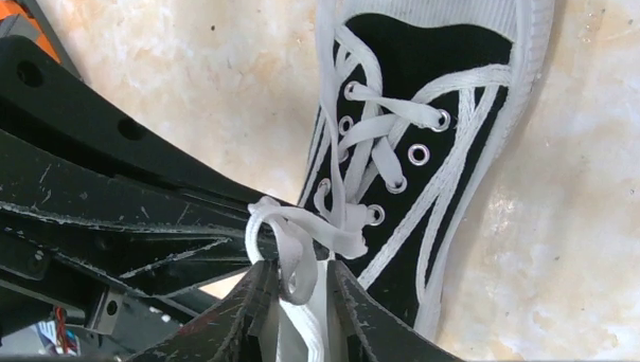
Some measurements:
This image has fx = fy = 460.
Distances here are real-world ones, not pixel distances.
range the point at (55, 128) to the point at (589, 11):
203mm
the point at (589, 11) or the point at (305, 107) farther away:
The point at (305, 107)
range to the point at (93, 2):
362mm
